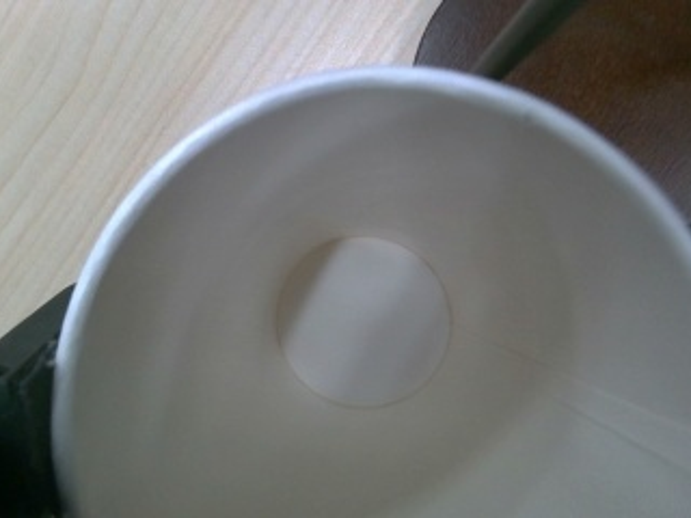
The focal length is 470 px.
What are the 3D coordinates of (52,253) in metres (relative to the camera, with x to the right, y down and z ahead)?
(-0.111, -0.002, 0.167)

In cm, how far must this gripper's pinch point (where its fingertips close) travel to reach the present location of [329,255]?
4.0

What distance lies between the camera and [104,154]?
166 mm

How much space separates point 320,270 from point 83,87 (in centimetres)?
11.3

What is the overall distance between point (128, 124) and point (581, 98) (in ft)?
0.509

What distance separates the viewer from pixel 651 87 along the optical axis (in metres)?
0.156

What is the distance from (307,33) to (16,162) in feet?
0.393

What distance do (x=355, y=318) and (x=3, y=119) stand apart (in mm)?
152

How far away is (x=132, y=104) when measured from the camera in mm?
166

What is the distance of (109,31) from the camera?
0.165 meters

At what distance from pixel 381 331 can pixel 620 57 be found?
11.5cm

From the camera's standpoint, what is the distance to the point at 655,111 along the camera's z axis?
156mm

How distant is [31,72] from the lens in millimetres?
166

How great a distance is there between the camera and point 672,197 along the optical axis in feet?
0.514

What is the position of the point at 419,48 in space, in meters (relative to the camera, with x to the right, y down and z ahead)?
(0.024, -0.069, 0.155)

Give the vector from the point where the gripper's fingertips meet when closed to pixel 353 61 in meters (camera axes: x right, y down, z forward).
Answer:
(0.003, -0.077, 0.052)

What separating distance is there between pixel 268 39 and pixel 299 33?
0.036 feet

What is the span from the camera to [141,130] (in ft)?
0.545

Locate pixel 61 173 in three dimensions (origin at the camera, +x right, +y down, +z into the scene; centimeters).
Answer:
(-10.7, -3.2, 16.7)

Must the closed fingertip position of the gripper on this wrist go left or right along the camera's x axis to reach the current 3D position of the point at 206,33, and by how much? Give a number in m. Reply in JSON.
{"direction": "left", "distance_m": 0.050}

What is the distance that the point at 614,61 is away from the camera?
0.155 meters
